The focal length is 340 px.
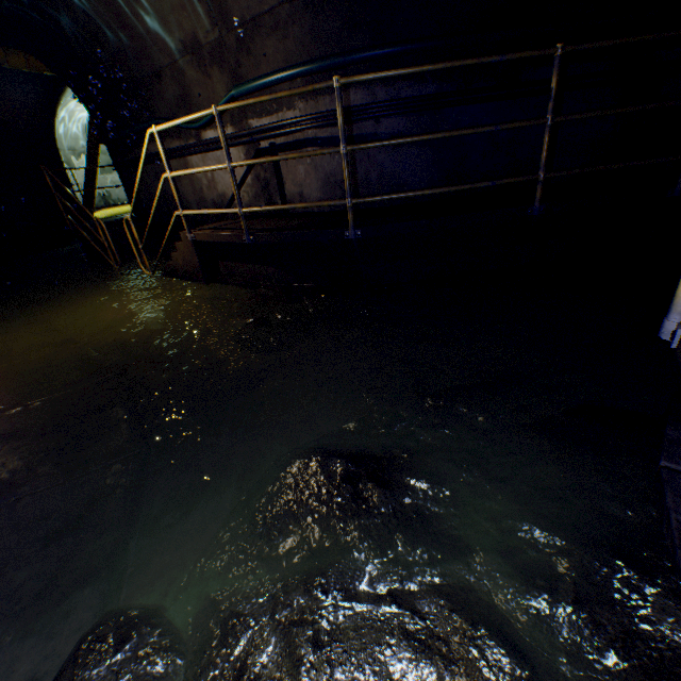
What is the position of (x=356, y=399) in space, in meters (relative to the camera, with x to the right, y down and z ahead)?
(0.13, 0.45, 2.61)

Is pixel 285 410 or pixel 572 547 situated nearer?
pixel 572 547

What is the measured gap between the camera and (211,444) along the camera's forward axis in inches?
93.3

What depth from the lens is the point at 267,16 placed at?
3986mm

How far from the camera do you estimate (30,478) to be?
203 centimetres

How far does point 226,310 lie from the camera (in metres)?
4.67

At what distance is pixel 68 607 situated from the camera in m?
1.42

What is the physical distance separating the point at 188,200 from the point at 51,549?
6638mm

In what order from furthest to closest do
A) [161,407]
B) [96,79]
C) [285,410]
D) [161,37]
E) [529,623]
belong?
1. [96,79]
2. [161,37]
3. [161,407]
4. [285,410]
5. [529,623]

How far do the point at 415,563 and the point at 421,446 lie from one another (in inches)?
25.9

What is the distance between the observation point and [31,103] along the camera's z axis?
966cm

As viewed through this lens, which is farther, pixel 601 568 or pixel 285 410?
pixel 285 410

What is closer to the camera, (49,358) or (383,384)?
(383,384)

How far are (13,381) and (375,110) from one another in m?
4.75

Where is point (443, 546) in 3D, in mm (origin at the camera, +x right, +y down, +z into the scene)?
(430, 863, 1427)

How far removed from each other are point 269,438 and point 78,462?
1193 millimetres

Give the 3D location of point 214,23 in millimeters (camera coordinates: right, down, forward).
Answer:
(-1637, -4111, 4422)

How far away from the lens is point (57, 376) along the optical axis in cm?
322

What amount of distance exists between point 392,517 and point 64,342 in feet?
14.4

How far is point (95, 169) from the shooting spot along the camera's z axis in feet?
39.0

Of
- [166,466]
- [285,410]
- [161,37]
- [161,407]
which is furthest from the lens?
[161,37]

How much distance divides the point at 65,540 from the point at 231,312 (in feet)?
10.5

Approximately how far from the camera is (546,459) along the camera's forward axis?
1.76m
